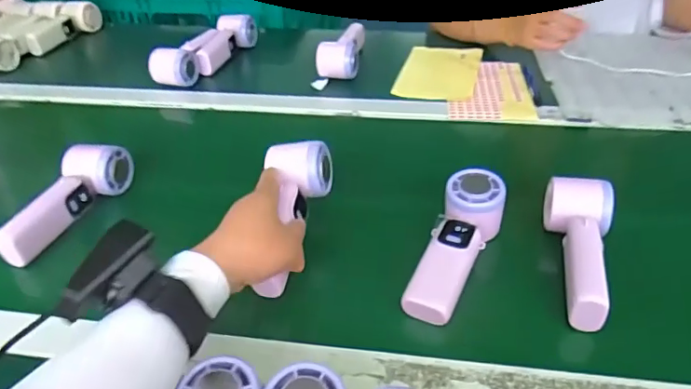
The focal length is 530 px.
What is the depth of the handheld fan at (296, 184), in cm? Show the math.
Endpoints: (294, 142), (280, 295)
Actual size ≈ 14.6 cm
Size in pixels = sqrt((294 - 280)^2 + (295 - 142)^2) = 154 px
Distance = focal length * actual size / size in pixels = 530 * 14.6 / 154 = 50.2 cm
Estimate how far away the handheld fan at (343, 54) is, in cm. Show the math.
Endpoints: (351, 23), (351, 79)
Actual size ≈ 9.4 cm
Size in pixels = 79 - 23 = 56 px
Distance = focal length * actual size / size in pixels = 530 * 9.4 / 56 = 89.0 cm
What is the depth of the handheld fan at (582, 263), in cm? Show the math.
Endpoints: (580, 177), (572, 327)
Actual size ≈ 13.5 cm
Size in pixels = sqrt((580 - 572)^2 + (327 - 177)^2) = 150 px
Distance = focal length * actual size / size in pixels = 530 * 13.5 / 150 = 47.7 cm
